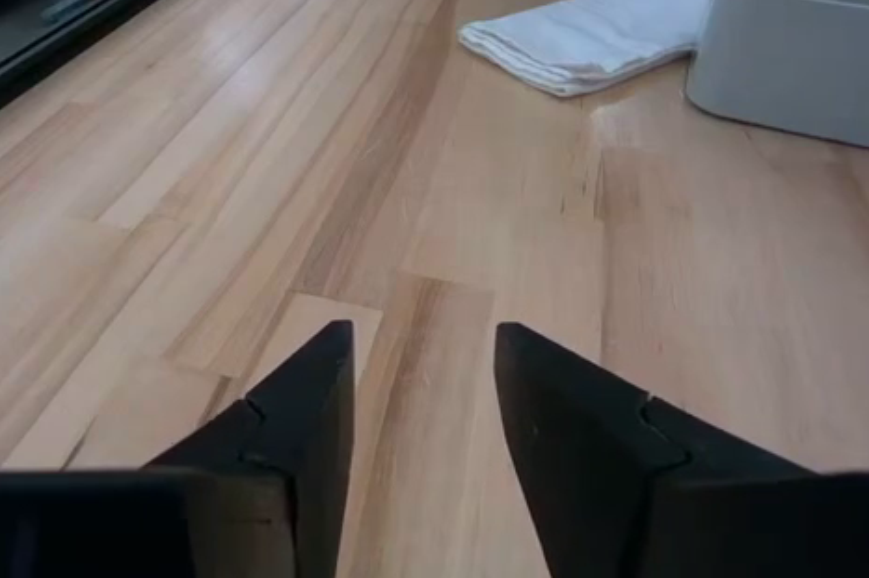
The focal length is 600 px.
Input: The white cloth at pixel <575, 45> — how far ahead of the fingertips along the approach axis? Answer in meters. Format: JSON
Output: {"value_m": 0.372}
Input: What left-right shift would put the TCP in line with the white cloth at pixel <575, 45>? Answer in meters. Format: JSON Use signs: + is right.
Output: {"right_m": 0.140}
